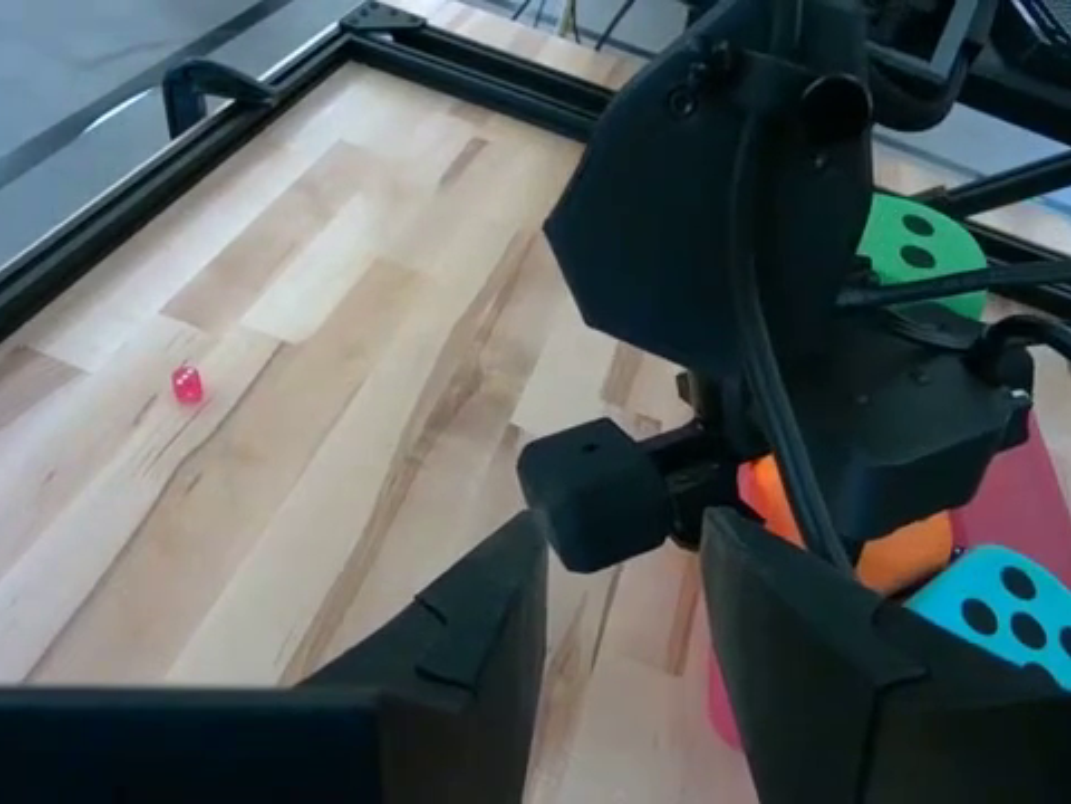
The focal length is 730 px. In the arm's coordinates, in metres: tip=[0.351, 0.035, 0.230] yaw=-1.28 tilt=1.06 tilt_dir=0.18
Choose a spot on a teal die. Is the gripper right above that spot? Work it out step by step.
Teal die: pixel (996, 599)
Where the gripper would land: below the picture
Gap right in the picture ≈ 0.221 m
Gap up in the picture ≈ 0.086 m
Picture right, in the arm's axes = (cos(yaw), sin(yaw)) = (cos(-1.28), sin(-1.28)) = (0.287, -0.958)
Picture up, in the arm's axes = (-sin(yaw), cos(yaw)) = (0.958, 0.287)
Move = gap right × picture right + gap up × picture up = 0.221 × (0.287, -0.958) + 0.086 × (0.958, 0.287) = (0.146, -0.187) m
New position = tip + move = (0.351, 0.035) + (0.146, -0.187) = (0.497, -0.152) m
Length of the move = √(0.146² + (-0.187)²) = 0.237 m
Lined up (within 0.02 m)? 0.237 ≥ 0.02, so no
